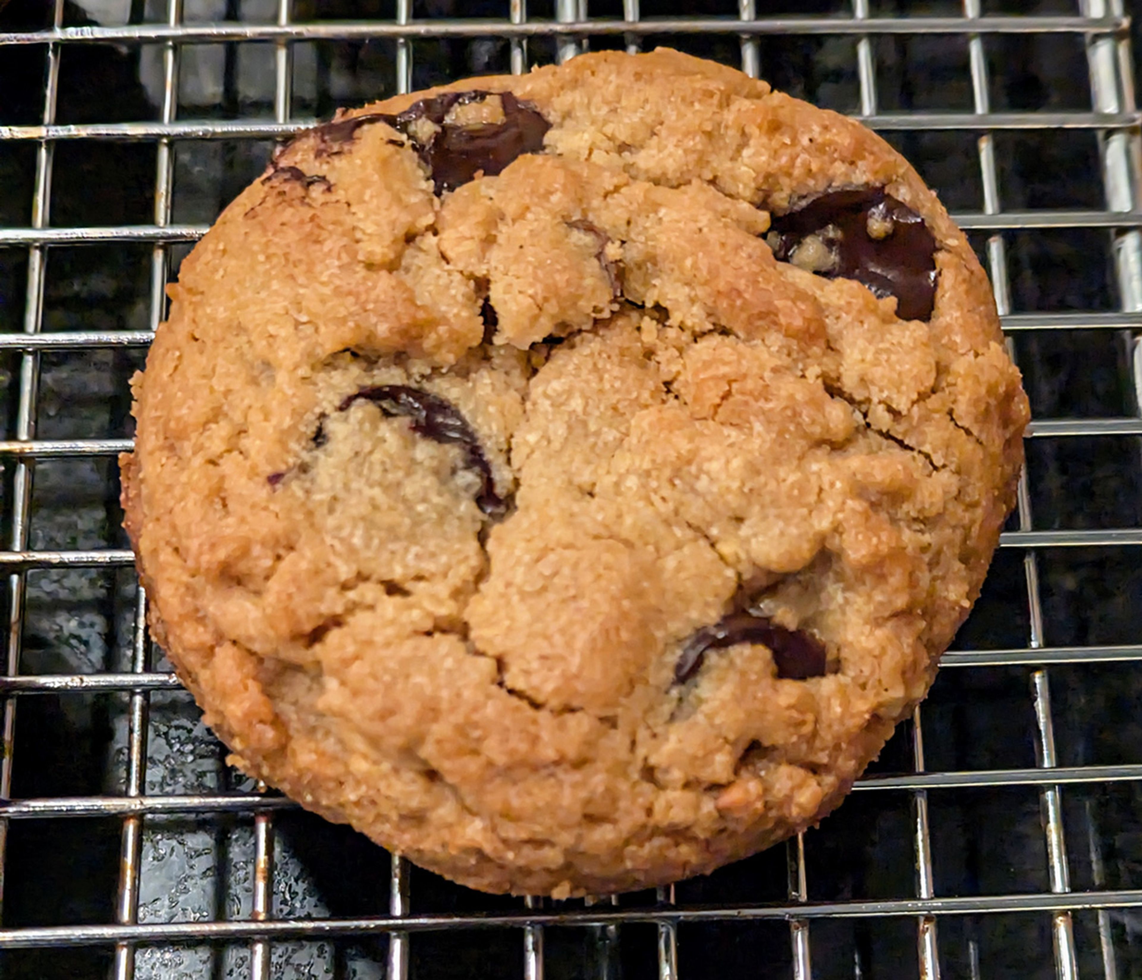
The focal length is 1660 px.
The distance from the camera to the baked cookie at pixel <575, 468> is 16.0 centimeters.
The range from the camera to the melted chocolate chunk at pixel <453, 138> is 17.2 centimeters.
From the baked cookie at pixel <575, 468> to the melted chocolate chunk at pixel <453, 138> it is 3.8 centimeters.
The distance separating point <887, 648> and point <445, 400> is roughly 4.9 centimeters.
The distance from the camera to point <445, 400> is 16.2 centimeters.
